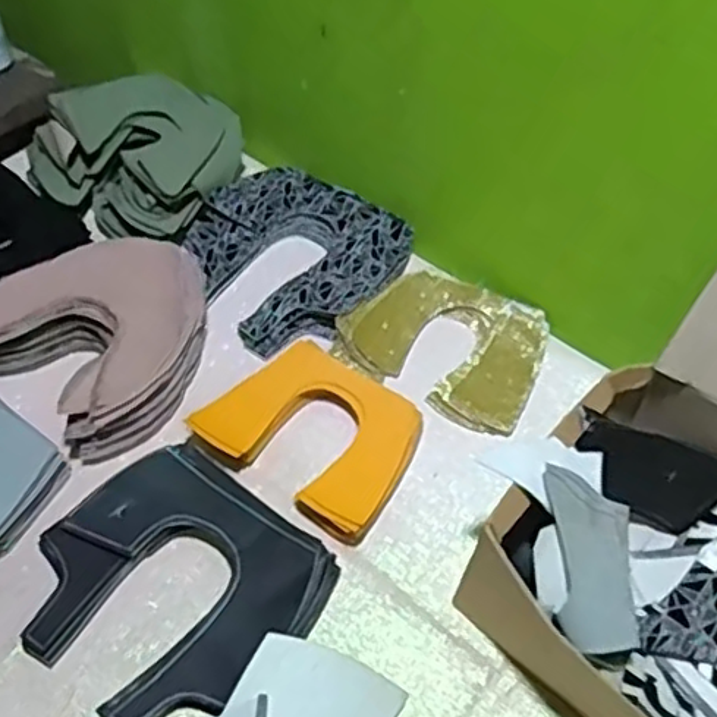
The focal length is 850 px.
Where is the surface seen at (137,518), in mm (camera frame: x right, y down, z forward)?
(-162, 117, 602)

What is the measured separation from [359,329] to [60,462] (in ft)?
0.88

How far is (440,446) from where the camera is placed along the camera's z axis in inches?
26.85

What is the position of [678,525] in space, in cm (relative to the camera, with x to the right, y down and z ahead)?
(20.8, 11.1, 57.4)

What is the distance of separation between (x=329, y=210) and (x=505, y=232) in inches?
6.57

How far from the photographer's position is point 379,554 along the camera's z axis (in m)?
0.62

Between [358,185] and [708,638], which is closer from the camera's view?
[708,638]

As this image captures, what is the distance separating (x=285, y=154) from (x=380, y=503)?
0.41 meters

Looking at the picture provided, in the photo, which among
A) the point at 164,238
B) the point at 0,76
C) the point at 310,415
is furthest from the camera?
the point at 0,76

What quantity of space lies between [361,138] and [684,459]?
402 millimetres

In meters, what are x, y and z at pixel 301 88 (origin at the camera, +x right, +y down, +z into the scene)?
(-0.056, -0.250, 0.814)

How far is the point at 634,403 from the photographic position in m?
0.63

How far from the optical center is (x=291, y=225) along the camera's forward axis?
31.72 inches

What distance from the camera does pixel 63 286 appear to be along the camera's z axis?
2.280 ft

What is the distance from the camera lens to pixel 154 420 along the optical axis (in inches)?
26.33

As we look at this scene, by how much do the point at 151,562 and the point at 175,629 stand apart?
5.6cm

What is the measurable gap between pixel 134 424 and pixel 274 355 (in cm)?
13.4

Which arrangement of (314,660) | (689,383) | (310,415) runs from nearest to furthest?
1. (314,660)
2. (689,383)
3. (310,415)

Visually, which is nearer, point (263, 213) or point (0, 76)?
point (263, 213)

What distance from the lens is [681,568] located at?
55.9 centimetres

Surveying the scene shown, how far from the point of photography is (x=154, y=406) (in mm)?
666

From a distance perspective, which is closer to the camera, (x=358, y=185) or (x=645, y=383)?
(x=645, y=383)

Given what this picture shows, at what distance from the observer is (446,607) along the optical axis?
0.59 metres
